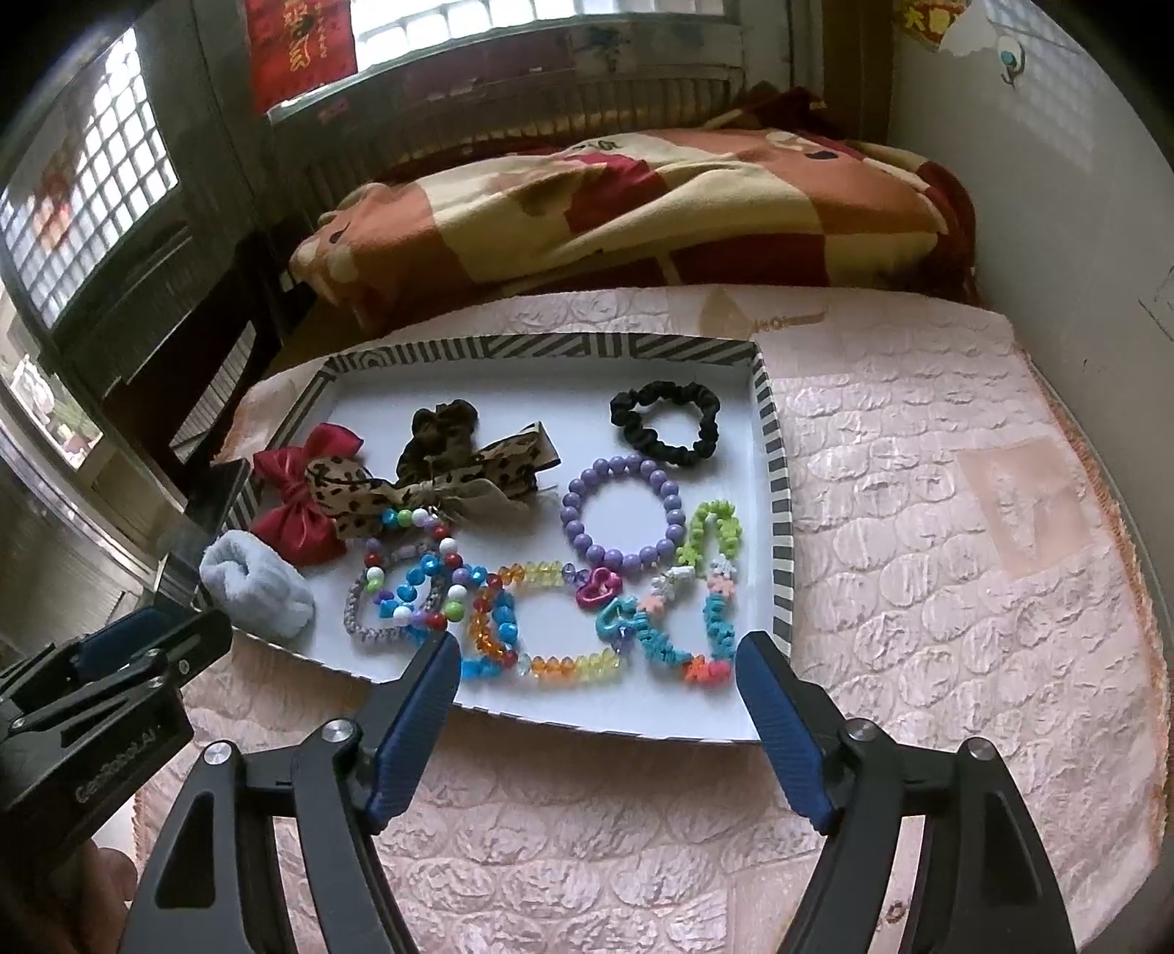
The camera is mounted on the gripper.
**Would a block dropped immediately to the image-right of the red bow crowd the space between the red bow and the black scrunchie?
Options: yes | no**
yes

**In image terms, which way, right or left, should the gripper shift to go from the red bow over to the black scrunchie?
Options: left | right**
right

